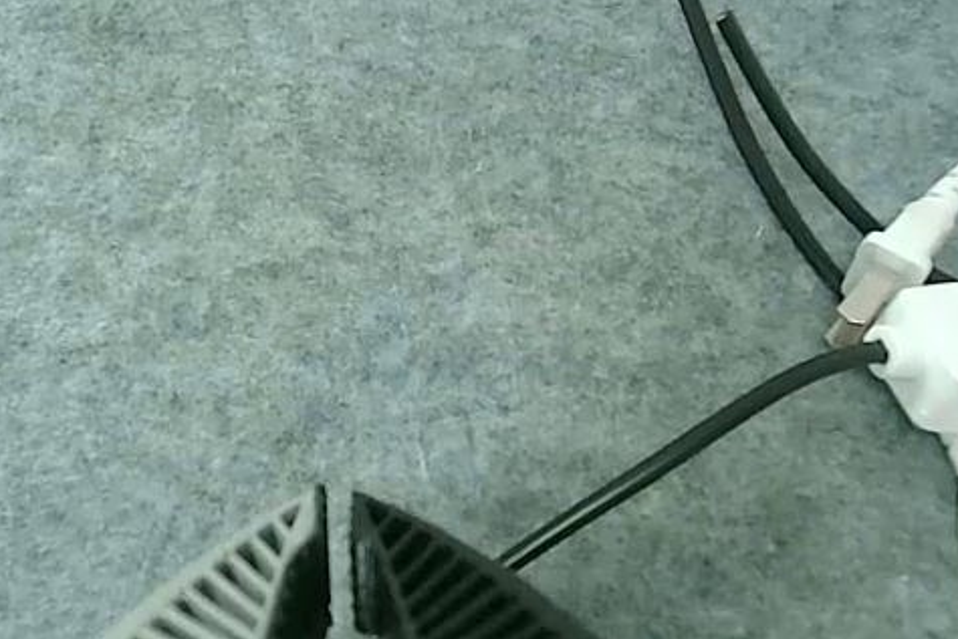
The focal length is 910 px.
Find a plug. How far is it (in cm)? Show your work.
Location: (896, 257)
Edge pixels: (886, 229), (929, 277)
Apparent size = sqrt((929 - 886)^2 + (277 - 229)^2) = 64 px
Physical size ≈ 1.3 cm
Depth = focal length * physical size / apparent size = 910 * 1.3 / 64 = 18.5 cm
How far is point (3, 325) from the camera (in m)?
0.21
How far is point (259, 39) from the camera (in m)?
0.25
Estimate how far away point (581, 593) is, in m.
0.19
